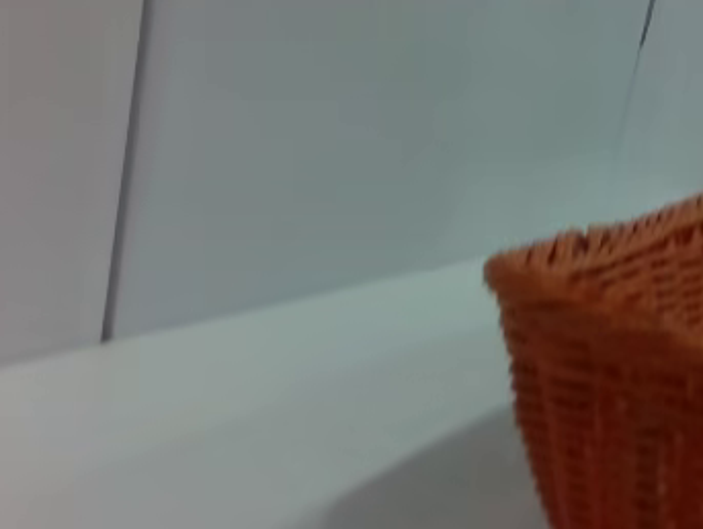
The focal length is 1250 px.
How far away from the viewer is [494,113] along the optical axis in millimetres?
690

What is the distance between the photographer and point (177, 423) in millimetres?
488

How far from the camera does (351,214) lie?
634 mm

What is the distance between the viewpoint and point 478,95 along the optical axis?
67.2 cm

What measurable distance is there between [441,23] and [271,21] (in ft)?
0.370

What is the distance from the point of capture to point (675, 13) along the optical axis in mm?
790

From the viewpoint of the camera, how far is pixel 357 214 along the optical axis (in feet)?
2.092

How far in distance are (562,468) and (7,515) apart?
0.176 metres

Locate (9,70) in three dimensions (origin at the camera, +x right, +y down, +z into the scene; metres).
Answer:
(-0.122, -0.070, 0.461)

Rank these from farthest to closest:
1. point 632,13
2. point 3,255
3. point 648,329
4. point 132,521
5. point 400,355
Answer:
1. point 632,13
2. point 400,355
3. point 3,255
4. point 132,521
5. point 648,329

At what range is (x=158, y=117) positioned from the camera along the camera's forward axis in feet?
1.696

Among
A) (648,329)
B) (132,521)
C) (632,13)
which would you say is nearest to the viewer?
(648,329)

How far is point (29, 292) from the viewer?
505 millimetres

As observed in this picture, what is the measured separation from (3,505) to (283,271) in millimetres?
227

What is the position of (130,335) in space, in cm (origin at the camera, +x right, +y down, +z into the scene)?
(-9.6, 3.1, 55.6)

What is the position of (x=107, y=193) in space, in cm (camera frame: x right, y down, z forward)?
(-9.8, -2.9, 51.6)

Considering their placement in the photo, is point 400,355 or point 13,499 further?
point 400,355

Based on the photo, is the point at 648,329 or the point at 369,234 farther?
the point at 369,234

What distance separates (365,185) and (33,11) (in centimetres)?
21.8

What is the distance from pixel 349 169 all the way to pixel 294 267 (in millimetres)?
56

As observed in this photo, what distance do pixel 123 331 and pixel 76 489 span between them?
5.09 inches

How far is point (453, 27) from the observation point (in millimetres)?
629

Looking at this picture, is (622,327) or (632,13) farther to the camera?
(632,13)
